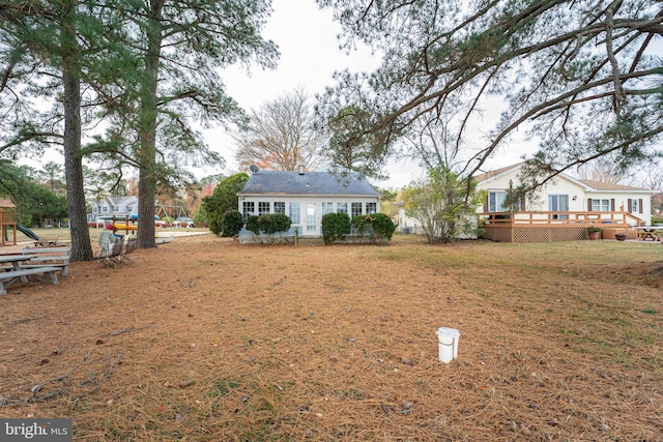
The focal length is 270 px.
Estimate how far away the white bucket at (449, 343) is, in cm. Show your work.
Edge pixels: (448, 327), (448, 363)
Physical size ≈ 32.9 cm
Size in pixels = 363 − 327 = 36 px
Depth = focal length × physical size / size in pixels = 270 × 32.9 / 36 = 246.8 cm
